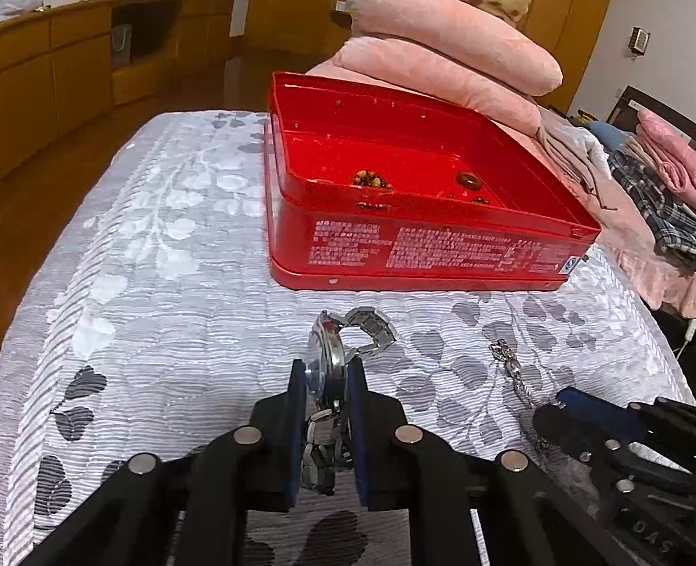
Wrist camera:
how far away is the spot at pixel (346, 385) from the camera in this shot
Tell me briefly. -> 0.104m.
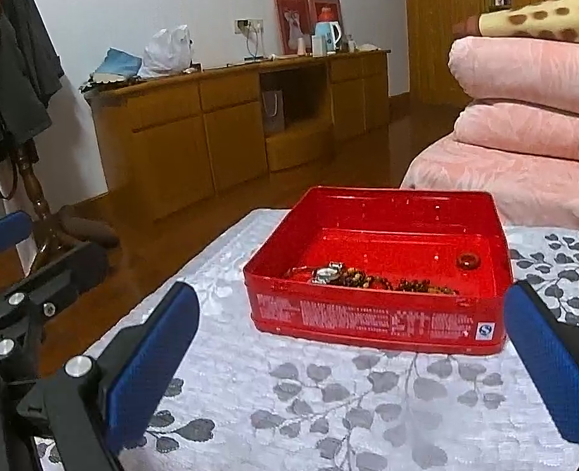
how far away is the spot at pixel (378, 144) from the camera in this shot
Tell me briefly. -> 2.591m.
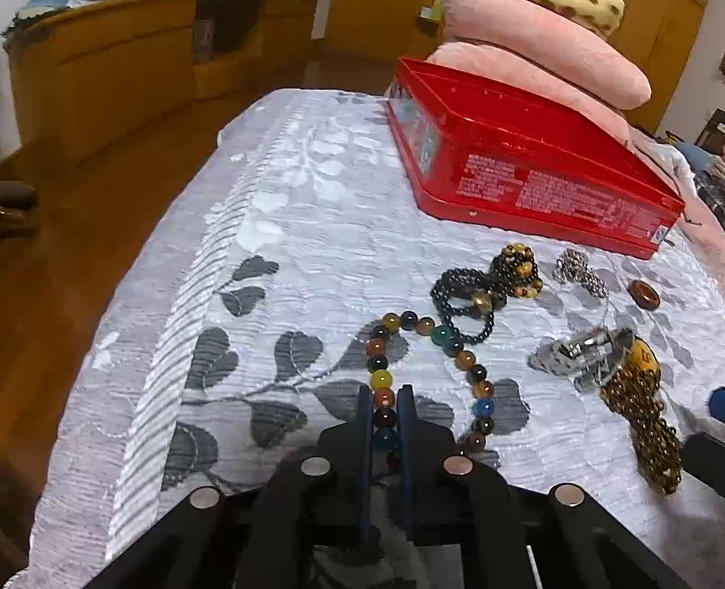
how far away is the spot at pixel (512, 69) from the camera in this shot
Tell me briefly. -> 0.776m.
